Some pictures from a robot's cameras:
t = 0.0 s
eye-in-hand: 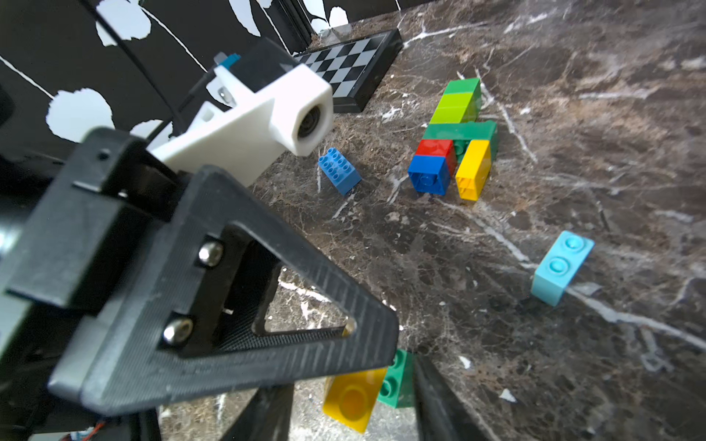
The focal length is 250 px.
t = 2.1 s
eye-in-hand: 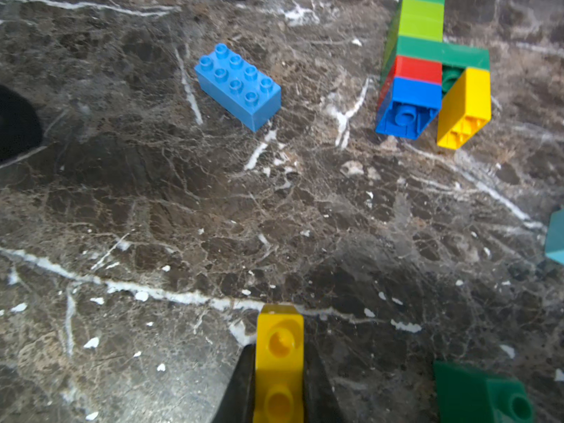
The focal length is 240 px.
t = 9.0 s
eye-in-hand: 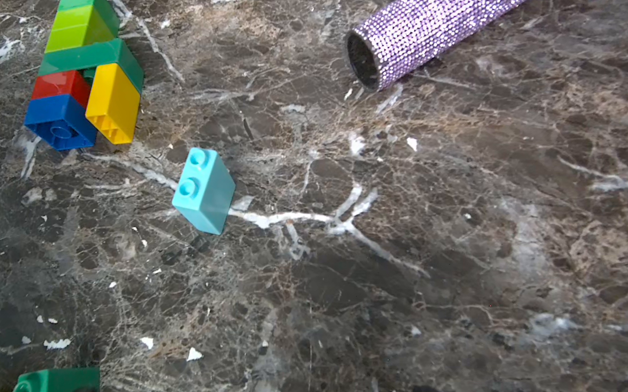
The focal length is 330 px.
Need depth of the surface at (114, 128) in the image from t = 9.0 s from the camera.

8.0 inches

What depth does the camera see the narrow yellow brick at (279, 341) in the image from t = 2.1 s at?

3.0 inches

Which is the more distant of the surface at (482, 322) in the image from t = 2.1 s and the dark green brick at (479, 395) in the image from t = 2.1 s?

The surface at (482, 322) in the image from t = 2.1 s

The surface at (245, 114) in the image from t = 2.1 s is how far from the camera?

6.9 inches

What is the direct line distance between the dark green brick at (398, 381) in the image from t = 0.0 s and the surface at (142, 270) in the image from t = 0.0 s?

5.8 inches

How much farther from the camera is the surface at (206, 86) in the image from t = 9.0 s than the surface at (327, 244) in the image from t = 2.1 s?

2.9 inches

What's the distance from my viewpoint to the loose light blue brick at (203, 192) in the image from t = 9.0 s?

6.3 inches

